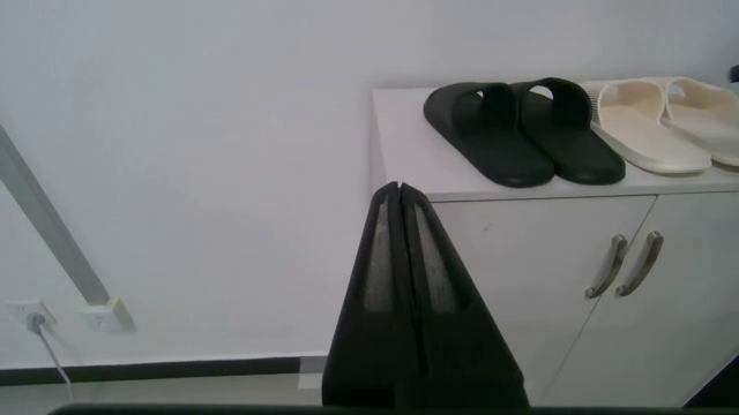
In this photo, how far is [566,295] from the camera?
0.47m

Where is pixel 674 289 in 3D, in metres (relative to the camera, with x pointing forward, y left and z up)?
(0.479, -0.408, -0.103)

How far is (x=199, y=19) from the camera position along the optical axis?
537mm

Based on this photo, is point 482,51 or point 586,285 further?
point 482,51

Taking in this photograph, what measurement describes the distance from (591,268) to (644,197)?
4.03 inches

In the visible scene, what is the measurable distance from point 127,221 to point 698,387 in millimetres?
1111

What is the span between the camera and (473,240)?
393mm

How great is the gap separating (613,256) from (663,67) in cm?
43.5

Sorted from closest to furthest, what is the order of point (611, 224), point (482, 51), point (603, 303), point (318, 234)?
point (611, 224), point (603, 303), point (482, 51), point (318, 234)

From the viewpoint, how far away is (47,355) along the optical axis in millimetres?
943

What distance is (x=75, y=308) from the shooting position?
84.4cm

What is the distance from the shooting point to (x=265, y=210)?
729 millimetres

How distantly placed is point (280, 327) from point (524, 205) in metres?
0.75

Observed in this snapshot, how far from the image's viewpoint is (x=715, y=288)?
484mm

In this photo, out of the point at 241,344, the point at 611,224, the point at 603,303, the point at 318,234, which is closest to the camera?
the point at 611,224

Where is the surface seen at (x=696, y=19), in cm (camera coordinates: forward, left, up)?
(59.2, -53.9, 31.4)

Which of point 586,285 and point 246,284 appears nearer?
point 586,285

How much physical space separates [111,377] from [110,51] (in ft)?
2.89

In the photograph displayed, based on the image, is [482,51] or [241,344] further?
[241,344]

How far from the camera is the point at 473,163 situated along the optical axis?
1.273 ft

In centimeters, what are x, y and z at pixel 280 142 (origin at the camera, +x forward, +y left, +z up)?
(65.2, 15.0, 12.2)

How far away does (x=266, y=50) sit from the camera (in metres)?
0.57

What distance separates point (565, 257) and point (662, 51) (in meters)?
0.47
